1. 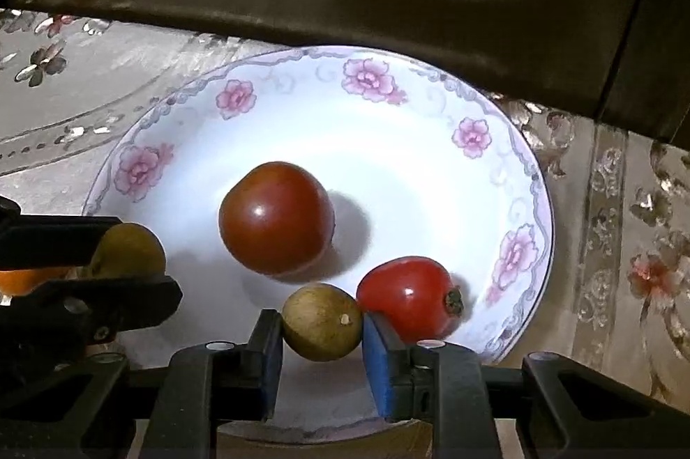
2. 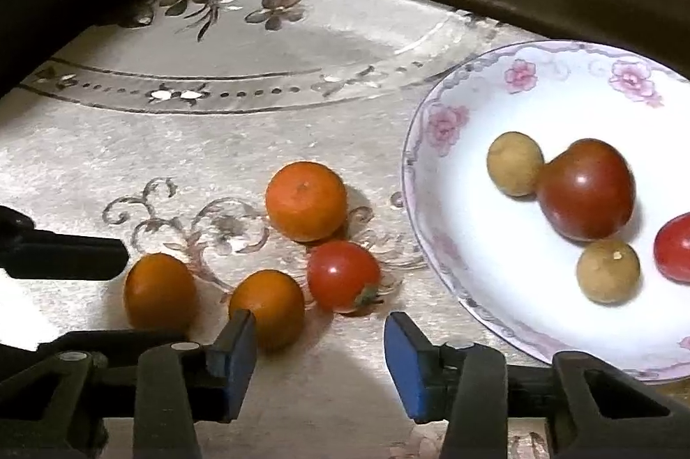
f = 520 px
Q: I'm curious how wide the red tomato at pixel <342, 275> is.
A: 30 millimetres
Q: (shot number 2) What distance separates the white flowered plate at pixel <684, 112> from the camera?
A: 219 millimetres
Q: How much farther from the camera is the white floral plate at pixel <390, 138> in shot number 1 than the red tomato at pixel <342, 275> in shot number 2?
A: 40 millimetres
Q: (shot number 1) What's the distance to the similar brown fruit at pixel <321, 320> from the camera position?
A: 138 millimetres
